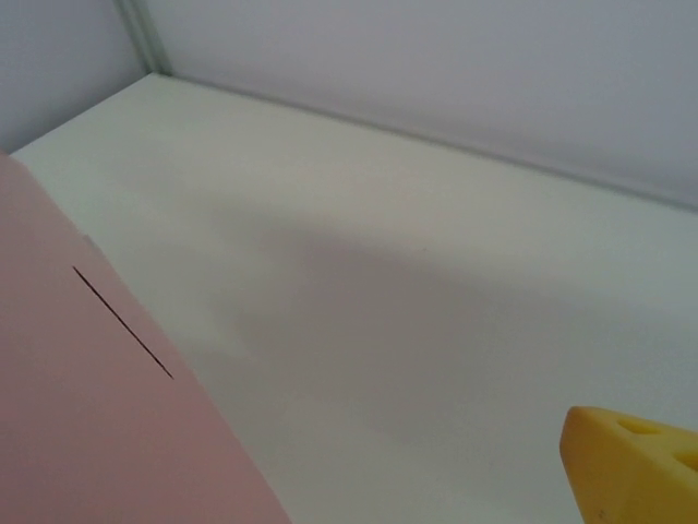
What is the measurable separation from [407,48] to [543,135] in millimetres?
196

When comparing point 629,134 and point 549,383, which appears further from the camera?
point 629,134

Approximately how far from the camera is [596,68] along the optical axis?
42.7 centimetres

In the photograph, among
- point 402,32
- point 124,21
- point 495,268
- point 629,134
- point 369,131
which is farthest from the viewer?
point 124,21

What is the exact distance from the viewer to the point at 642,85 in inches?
16.41

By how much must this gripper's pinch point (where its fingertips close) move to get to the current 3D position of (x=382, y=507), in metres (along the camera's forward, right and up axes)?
(0.187, 0.020, -0.127)

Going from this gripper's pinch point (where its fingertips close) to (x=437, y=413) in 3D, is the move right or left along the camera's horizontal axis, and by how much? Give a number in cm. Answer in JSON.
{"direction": "right", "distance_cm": 6.4}

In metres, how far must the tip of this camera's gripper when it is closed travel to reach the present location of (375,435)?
0.237

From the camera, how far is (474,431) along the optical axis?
12.13 inches

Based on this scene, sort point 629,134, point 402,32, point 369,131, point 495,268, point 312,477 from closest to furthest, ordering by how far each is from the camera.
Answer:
point 312,477 → point 495,268 → point 629,134 → point 402,32 → point 369,131

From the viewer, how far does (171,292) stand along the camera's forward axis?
0.414 m

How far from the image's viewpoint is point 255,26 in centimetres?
61.6

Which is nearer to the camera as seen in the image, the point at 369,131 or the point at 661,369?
the point at 661,369

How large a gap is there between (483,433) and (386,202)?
26.2 centimetres

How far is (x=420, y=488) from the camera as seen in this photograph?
286 mm

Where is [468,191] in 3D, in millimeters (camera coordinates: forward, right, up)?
(479, 132, 78)

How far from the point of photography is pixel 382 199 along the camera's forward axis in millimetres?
481

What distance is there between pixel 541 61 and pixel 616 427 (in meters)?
0.470

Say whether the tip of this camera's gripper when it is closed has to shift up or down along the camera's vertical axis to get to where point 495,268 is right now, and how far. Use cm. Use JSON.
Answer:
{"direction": "up", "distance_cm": 2.9}

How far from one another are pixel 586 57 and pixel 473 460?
15.66 inches

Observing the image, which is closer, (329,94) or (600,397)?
(600,397)

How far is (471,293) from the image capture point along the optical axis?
389 millimetres

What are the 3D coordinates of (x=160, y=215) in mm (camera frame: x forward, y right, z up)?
(489, -219, 52)

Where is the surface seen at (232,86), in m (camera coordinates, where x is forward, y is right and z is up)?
(0.707, -0.197, 0.291)

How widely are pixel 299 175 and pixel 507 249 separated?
257 mm

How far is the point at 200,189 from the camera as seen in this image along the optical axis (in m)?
0.515

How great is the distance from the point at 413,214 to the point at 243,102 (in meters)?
0.351
